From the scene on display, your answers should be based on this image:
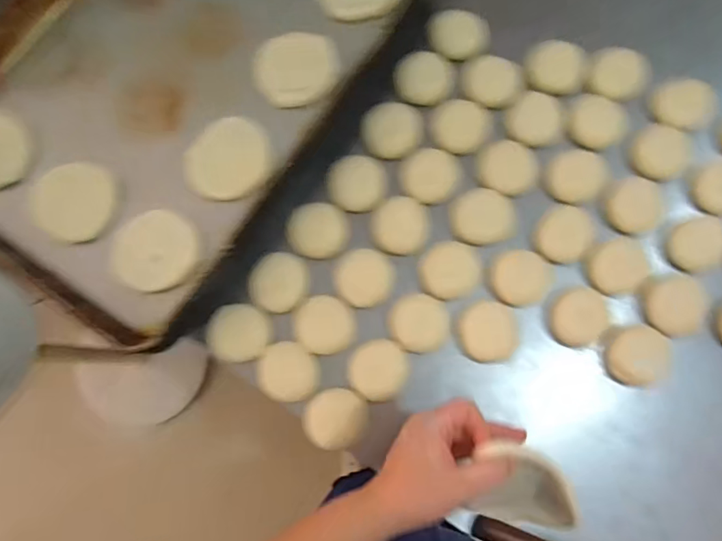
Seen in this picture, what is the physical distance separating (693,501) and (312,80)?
0.640m

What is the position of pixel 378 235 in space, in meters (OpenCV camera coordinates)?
(0.021, -0.042, 0.590)

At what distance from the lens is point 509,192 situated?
23.11 inches

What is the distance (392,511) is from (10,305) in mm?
607

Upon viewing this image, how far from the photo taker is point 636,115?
60.9cm

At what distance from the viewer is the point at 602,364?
557 millimetres

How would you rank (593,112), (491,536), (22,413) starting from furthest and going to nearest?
1. (22,413)
2. (593,112)
3. (491,536)

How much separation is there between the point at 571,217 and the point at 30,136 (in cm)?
65.0

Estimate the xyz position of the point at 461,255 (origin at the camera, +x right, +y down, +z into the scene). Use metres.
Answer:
(0.118, -0.017, 0.583)

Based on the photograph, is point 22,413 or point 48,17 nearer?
point 48,17

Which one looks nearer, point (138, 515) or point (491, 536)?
point (491, 536)

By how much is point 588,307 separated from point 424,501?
31.2cm

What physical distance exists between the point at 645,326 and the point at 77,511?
1.947m

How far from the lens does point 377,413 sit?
0.559m

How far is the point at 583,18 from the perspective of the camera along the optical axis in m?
0.722

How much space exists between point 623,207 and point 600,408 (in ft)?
0.772

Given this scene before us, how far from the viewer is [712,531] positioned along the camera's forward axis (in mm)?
530

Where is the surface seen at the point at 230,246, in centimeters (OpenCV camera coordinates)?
(-13.9, -2.5, 53.3)

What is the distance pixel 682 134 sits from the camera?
1.925 ft

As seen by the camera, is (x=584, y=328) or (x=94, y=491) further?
(x=94, y=491)

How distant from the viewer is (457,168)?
0.596 meters

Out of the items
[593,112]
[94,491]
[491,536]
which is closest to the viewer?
[491,536]

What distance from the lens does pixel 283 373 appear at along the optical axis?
551 mm
